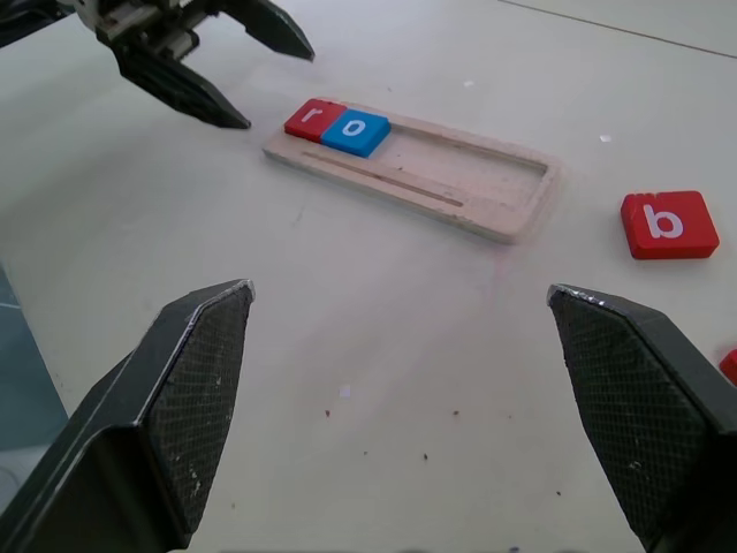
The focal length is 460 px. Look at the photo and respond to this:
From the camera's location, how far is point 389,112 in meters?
0.298

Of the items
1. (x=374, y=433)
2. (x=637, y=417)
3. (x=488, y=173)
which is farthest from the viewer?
(x=488, y=173)

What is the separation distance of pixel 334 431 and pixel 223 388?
10.5 cm

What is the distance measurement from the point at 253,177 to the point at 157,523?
24.6 centimetres

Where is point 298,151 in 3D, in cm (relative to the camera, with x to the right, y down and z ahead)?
(-4.0, -7.8, 28.6)

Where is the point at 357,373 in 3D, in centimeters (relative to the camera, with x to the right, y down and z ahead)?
(-0.2, 4.1, 19.1)

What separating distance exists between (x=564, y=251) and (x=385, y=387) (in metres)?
0.102

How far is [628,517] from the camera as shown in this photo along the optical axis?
0.073 m

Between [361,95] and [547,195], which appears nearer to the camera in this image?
[547,195]

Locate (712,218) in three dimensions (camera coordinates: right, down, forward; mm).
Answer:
(155, -26, 200)

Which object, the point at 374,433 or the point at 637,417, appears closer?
the point at 637,417

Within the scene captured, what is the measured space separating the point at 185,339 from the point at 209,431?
0.017m

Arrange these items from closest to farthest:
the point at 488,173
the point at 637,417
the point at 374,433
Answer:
the point at 637,417 → the point at 374,433 → the point at 488,173

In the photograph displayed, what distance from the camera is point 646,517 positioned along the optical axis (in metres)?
0.069

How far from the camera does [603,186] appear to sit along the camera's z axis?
22.3cm

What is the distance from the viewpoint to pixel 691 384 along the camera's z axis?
2.43 inches

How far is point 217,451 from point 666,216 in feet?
0.673

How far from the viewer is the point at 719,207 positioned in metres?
0.202

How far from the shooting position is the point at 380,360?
0.193 meters

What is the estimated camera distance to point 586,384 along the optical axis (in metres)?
0.087

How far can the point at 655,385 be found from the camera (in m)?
0.066

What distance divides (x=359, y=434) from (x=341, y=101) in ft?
0.741

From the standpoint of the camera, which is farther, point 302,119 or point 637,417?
point 302,119
